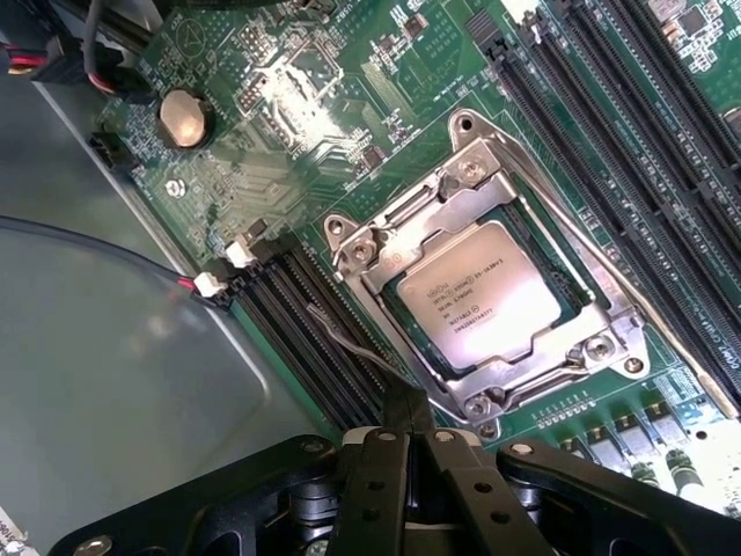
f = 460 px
Planning a pinch grasp: is the cpu located at (486, 295) narrower than the 3.4 inches finger gap? Answer: yes
From this vantage point, how far off is the cpu located at (486, 295), in inches? Answer: The cpu located at (486, 295) is at a depth of 5.9 inches.
Not the pixel distance, the real one: how far is the green motherboard located at (291, 174) from the cpu located at (486, 295), in inches? Answer: A string stretched from the green motherboard located at (291, 174) to the cpu located at (486, 295) would measure 3.2 inches.
